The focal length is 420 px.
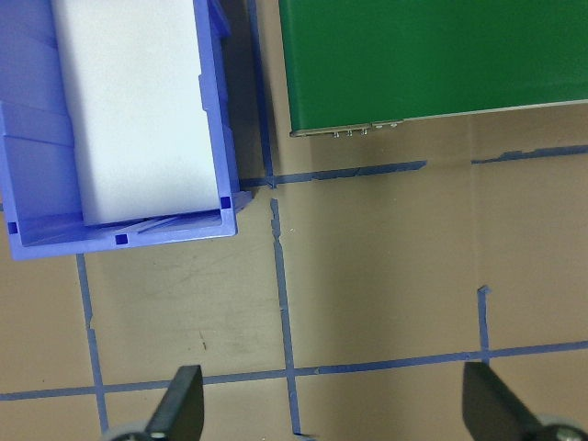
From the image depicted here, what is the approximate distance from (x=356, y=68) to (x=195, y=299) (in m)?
0.328

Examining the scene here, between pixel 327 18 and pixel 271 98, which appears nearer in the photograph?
pixel 327 18

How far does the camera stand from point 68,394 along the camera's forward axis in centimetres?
54.6

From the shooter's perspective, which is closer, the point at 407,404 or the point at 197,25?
the point at 197,25

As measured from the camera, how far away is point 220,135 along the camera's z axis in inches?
15.13

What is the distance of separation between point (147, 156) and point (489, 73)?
1.222 ft

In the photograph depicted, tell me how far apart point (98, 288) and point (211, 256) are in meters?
0.148

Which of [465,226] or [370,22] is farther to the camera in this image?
[465,226]

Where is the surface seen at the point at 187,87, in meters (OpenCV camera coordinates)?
(-0.123, -0.149, 0.474)

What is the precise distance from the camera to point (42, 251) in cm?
39.7

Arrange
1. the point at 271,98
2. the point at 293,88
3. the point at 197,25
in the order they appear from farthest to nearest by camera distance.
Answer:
the point at 271,98, the point at 293,88, the point at 197,25

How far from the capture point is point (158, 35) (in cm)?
46.9

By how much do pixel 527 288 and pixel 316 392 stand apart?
0.290m

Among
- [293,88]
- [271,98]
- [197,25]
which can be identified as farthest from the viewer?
[271,98]

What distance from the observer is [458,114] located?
1.394ft

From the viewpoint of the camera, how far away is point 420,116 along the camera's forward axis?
426 millimetres

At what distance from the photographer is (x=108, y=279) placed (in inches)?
20.77

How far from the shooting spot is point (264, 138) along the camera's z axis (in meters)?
0.503

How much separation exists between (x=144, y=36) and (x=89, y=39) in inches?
2.43

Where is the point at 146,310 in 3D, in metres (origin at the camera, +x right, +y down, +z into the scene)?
(-0.189, 0.111, 0.531)

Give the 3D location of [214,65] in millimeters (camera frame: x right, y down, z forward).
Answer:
(-73, -136, 373)

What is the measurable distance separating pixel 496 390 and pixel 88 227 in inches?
18.75

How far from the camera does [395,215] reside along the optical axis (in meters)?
0.510
